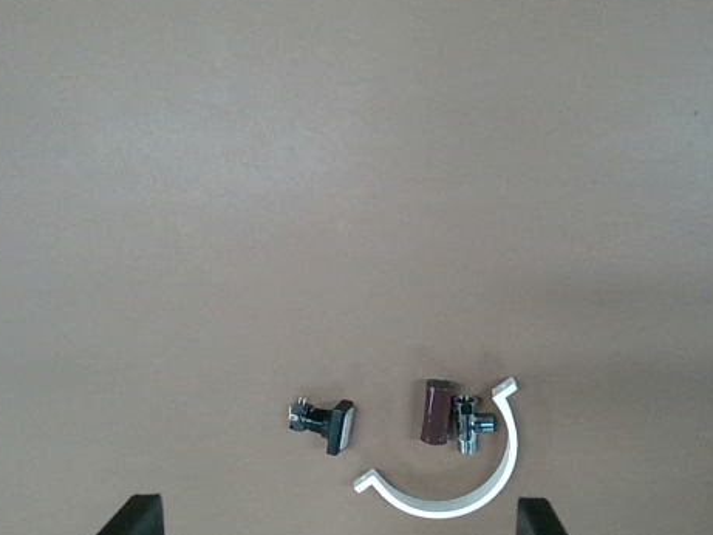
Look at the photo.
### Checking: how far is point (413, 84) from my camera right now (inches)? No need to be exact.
around 23 in

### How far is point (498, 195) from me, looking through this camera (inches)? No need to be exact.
around 23 in

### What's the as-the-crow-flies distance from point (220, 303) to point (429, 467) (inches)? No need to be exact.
around 11 in

